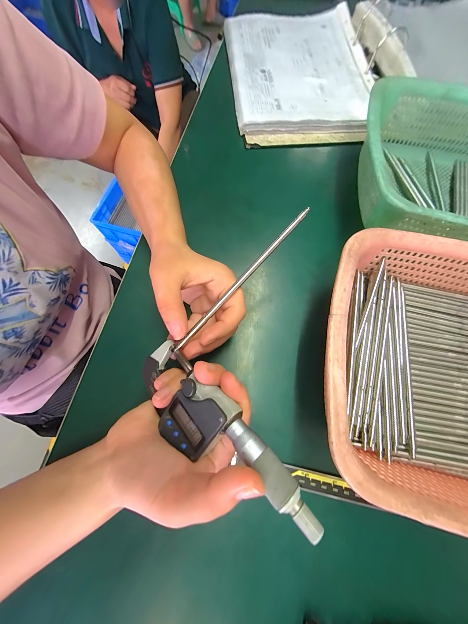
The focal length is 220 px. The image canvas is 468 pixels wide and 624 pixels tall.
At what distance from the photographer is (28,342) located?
0.22 m

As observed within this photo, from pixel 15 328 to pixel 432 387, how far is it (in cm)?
40.3

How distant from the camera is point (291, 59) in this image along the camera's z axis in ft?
1.22

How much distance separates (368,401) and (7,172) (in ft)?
1.16

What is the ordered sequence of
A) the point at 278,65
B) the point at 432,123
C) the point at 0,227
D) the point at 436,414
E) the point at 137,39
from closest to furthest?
the point at 0,227 < the point at 436,414 < the point at 432,123 < the point at 278,65 < the point at 137,39

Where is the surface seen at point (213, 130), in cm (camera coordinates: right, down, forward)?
(-3.3, -28.5, 33.9)

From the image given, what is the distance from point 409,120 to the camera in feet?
0.98

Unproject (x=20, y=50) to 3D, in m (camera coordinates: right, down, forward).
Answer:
(-0.147, -0.179, 0.148)

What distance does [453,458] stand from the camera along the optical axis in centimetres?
18.9

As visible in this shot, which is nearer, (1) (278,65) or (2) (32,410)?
(2) (32,410)

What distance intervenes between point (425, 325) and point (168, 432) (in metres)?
0.28

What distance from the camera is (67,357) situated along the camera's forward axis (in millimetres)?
279

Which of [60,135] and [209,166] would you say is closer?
[60,135]

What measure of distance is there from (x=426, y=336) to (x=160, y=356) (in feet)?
0.90

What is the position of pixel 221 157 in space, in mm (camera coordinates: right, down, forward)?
(-19, -233, 325)

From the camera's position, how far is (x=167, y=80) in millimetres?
686

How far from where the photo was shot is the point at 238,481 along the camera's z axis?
4.48 inches

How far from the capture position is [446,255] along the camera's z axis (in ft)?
0.68

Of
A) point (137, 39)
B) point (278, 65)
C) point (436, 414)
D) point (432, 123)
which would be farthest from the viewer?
point (137, 39)

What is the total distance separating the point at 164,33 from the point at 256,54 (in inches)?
19.26

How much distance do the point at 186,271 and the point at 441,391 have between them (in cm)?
26.8

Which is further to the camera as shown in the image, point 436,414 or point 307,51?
point 307,51

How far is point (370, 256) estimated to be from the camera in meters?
0.22
